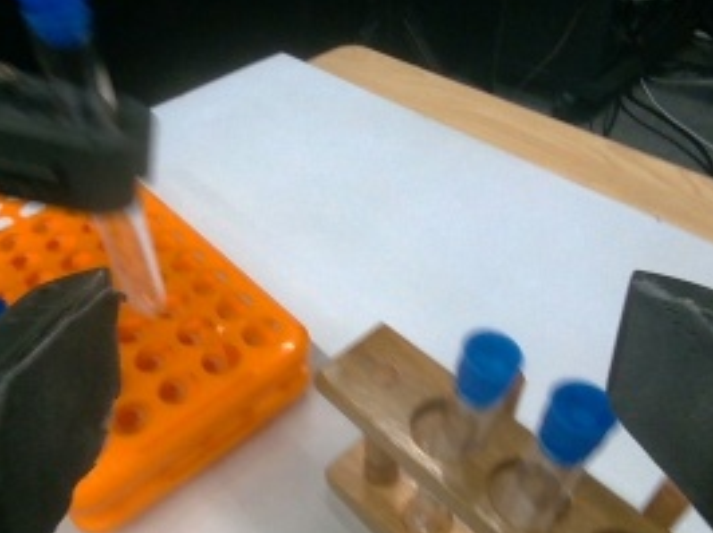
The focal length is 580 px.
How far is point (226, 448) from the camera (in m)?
0.267
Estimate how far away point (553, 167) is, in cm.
45.9
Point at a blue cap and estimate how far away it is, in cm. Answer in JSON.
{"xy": [580, 421], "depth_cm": 13.8}
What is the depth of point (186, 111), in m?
0.542
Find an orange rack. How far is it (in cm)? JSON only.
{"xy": [213, 354], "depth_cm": 26.8}
